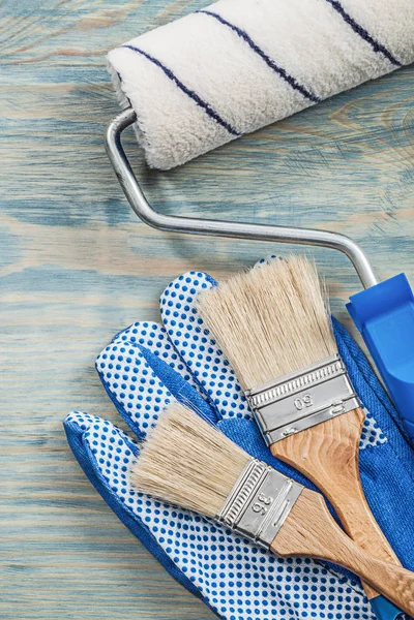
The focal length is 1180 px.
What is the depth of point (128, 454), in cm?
60.2
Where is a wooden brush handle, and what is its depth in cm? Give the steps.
Location: (339, 476)
Opposite edges: (313, 427), (377, 594)
Span in pixels = √((377 - 313)² + (594 - 427)²) = 179 px
Real span ≈ 8.9 cm
Depth = focal length × real span / span in pixels = 1180 × 8.9 / 179 = 58.7 cm
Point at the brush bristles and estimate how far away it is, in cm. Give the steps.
Location: (270, 319)
Opposite edges: (213, 336), (325, 304)
Span in pixels = √((325 - 213)² + (336 - 304)²) = 116 px
Real span ≈ 5.9 cm
Depth = focal length × real span / span in pixels = 1180 × 5.9 / 116 = 60.0 cm
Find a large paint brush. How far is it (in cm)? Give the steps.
Location: (298, 383)
Opposite edges: (248, 272), (376, 597)
Span in pixels = √((376 - 248)² + (597 - 272)²) = 349 px
Real span ≈ 17.5 cm
Depth = focal length × real span / span in pixels = 1180 × 17.5 / 349 = 59.2 cm
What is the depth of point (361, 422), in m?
0.59
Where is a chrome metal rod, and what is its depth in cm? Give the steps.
Location: (222, 225)
Opposite edges: (108, 155), (375, 277)
Span in pixels = √((375 - 108)² + (277 - 155)²) = 294 px
Real span ≈ 14.9 cm
Depth = focal length × real span / span in pixels = 1180 × 14.9 / 294 = 59.8 cm
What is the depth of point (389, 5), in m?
0.58
